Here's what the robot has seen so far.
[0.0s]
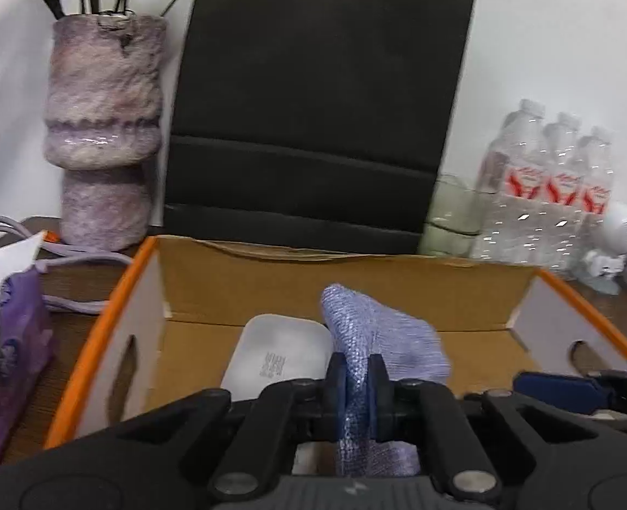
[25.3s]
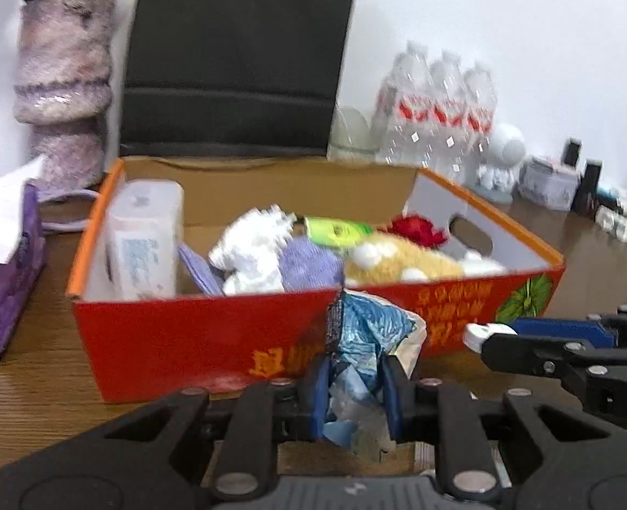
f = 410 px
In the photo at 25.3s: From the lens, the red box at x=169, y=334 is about 181 mm away.
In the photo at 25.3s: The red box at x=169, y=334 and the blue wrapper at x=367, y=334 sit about 95 mm from each other.
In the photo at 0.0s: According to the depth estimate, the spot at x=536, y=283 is 322 mm from the camera.
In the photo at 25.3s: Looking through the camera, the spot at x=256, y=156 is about 472 mm away.
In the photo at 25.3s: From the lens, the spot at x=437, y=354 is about 262 mm away.
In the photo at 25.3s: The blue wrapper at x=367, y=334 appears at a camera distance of 145 mm.
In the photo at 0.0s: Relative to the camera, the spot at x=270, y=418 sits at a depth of 82 mm.
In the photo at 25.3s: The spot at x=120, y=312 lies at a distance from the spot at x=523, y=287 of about 248 mm.
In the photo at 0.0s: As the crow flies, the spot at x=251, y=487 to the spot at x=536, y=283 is 337 mm.
